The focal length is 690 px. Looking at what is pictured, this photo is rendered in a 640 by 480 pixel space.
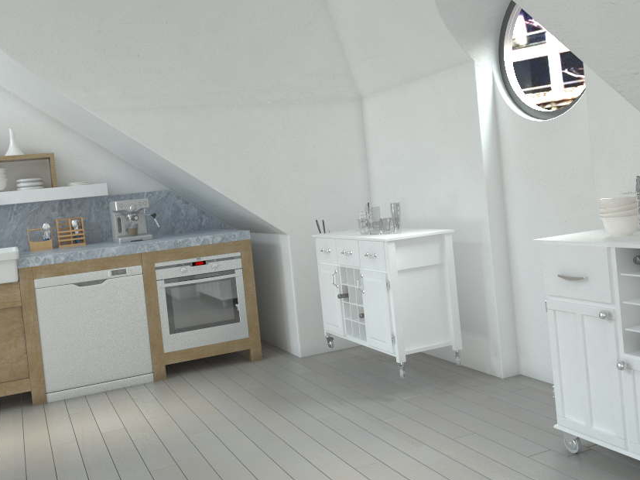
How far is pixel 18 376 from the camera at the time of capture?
14.5 ft

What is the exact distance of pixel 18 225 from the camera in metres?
5.23

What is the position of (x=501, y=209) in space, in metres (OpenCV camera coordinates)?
(1.08, -0.18, 4.09)

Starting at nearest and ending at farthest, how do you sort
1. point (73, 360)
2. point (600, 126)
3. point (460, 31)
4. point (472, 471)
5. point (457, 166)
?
point (472, 471)
point (600, 126)
point (460, 31)
point (457, 166)
point (73, 360)

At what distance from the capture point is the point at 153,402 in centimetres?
427

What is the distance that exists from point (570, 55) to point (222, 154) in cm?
3696

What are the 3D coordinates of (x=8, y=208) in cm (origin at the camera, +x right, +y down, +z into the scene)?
(-240, -24, 520)

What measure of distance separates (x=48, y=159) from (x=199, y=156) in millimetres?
1440

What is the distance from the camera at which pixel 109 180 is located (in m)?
5.52

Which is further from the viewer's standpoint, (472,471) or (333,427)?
(333,427)

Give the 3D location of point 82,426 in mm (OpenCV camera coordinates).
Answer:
(-1359, 1067, 3934)

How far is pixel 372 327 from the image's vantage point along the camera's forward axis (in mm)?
4093

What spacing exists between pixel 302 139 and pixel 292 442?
7.79 ft

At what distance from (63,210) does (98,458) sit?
99.5 inches

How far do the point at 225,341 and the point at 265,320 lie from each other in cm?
73

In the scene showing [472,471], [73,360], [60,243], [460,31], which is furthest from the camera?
[60,243]

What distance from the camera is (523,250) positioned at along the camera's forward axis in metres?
4.01

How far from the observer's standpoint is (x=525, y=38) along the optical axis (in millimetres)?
38429

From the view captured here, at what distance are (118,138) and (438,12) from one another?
239 centimetres

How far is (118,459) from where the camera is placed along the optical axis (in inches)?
133

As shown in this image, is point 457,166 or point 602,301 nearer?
point 602,301

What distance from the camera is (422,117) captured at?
452cm

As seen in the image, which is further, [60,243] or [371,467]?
[60,243]
